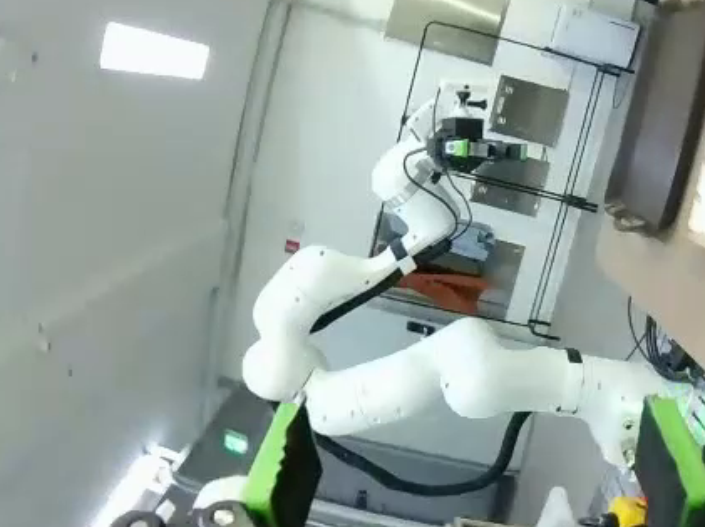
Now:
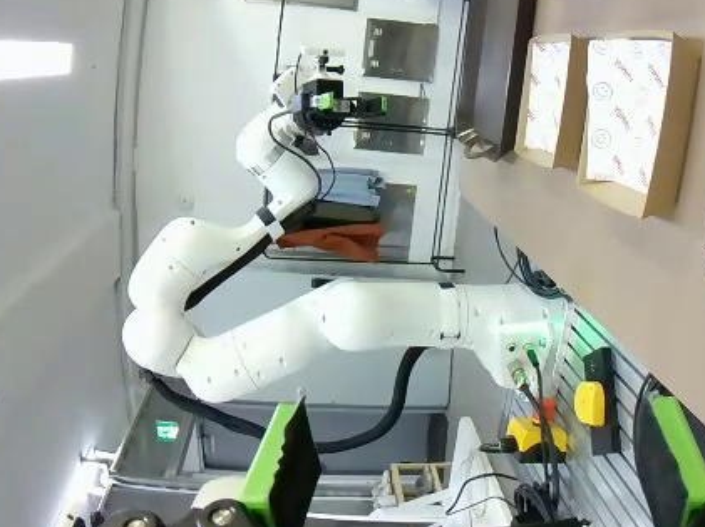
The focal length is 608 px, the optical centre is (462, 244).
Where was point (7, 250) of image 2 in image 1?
[113, 237]
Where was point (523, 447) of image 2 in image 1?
[623, 526]
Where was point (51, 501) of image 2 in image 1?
[103, 488]
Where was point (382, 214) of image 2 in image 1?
[487, 270]
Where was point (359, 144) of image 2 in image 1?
[474, 197]
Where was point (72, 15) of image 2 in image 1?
[213, 23]
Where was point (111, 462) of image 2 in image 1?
[174, 462]
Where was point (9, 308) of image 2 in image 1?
[104, 294]
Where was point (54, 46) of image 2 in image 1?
[192, 46]
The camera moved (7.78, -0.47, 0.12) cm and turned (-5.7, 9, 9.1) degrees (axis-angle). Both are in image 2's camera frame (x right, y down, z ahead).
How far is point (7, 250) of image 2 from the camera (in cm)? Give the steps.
Match in image 1: (113, 237)
Lens distortion: too large to triangulate
Depth by eye ~ 233.1 cm
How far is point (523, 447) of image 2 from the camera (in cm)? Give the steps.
Match in image 1: (623, 526)
Lens distortion: too large to triangulate
Depth by eye ~ 93.0 cm
